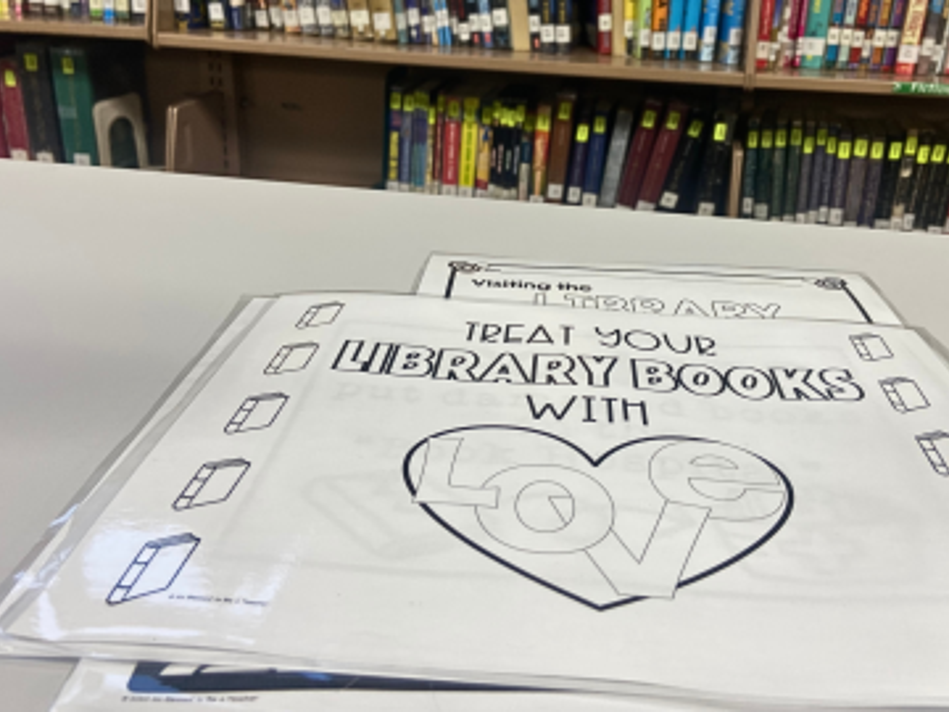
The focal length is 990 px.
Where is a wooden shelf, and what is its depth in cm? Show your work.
Pixel: (460, 56)
Opposite edges: (154, 40), (739, 77)
Apparent span = sqrt((739 - 154)^2 + (77 - 40)^2) = 586 px
True span ≈ 80.6 cm
Distance from the camera = focal length * true span / apparent span = 990 * 80.6 / 586 = 136.2 cm
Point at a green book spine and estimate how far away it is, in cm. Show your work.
Pixel: (75, 106)
Opposite edges: (67, 48), (83, 164)
Apparent span = sqrt((83 - 67)^2 + (164 - 48)^2) = 117 px
True span ≈ 18.0 cm
Distance from the camera = focal length * true span / apparent span = 990 * 18.0 / 117 = 152.3 cm
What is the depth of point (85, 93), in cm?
152.8
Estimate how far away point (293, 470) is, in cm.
42.6
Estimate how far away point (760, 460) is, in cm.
44.1
